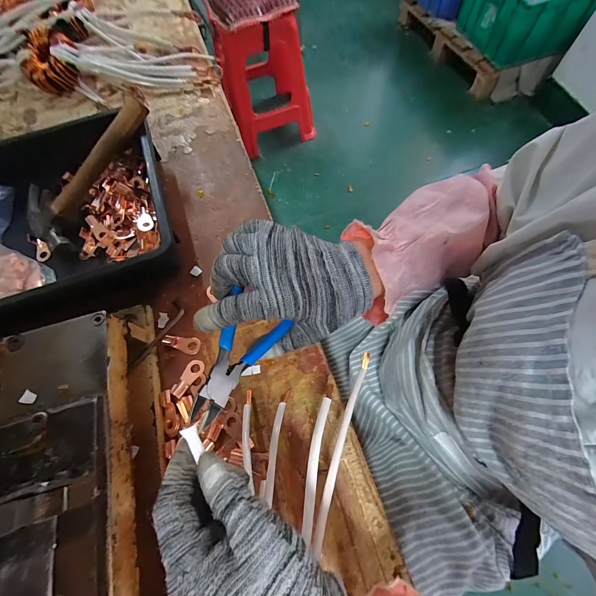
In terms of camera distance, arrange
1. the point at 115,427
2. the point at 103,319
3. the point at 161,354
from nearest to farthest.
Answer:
the point at 115,427
the point at 103,319
the point at 161,354

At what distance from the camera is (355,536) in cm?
25.1

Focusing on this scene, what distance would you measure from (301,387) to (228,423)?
0.271 ft

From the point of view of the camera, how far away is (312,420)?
290 mm

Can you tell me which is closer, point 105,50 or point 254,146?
point 105,50

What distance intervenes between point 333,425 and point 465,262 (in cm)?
22.0

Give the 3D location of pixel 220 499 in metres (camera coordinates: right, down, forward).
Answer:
(-0.045, 0.118, 0.167)

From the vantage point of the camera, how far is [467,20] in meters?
1.02

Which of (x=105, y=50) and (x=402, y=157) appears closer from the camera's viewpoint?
(x=105, y=50)

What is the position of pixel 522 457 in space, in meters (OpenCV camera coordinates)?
(0.162, 0.116, 0.206)

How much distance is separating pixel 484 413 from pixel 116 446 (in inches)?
11.83

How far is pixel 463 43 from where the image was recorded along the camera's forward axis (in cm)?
108.8

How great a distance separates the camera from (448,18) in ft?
3.55

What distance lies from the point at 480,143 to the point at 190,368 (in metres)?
1.45

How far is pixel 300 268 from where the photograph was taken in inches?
8.20

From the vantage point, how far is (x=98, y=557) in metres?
0.18

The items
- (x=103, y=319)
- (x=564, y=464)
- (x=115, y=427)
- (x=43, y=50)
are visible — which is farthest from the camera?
(x=43, y=50)

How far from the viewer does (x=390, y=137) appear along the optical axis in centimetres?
122.3

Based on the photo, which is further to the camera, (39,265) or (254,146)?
(254,146)

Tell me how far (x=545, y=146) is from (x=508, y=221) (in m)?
0.06

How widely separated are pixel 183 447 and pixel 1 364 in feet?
0.61

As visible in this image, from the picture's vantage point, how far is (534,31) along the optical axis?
983mm

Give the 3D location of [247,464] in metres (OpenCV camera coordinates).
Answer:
(-0.045, 0.147, 0.252)
